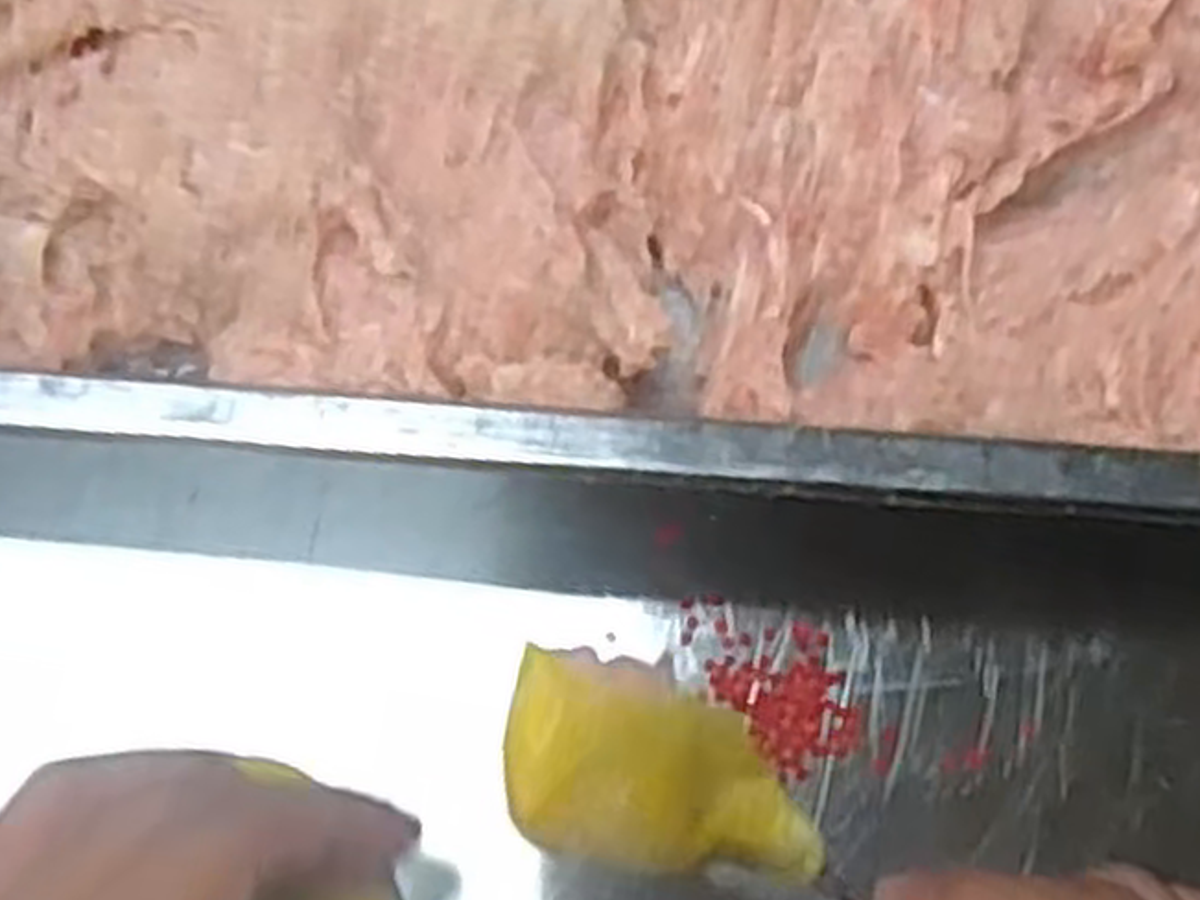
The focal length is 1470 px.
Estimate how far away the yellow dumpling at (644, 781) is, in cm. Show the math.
Endpoints: (502, 764), (823, 841)
Physical span: about 5.6 cm
Apparent span = sqrt((823 - 502)^2 + (841 - 764)^2) = 330 px
Distance from the camera = focal length * physical span / apparent span = 1470 * 5.6 / 330 = 24.9 cm
